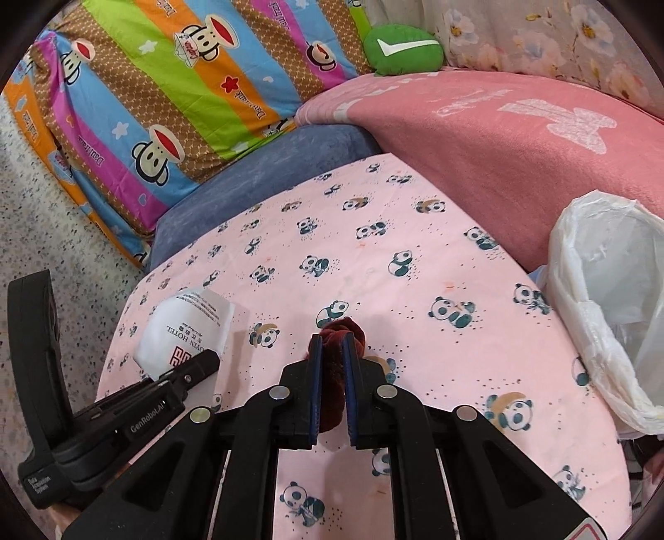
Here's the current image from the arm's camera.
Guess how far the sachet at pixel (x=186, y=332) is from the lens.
16.6 cm
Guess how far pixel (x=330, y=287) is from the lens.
25.1 cm
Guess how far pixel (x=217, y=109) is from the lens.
69.0 cm
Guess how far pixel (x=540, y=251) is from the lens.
31.7 cm
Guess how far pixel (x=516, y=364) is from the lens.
13.6 cm
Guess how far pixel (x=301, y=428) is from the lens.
6.7 cm
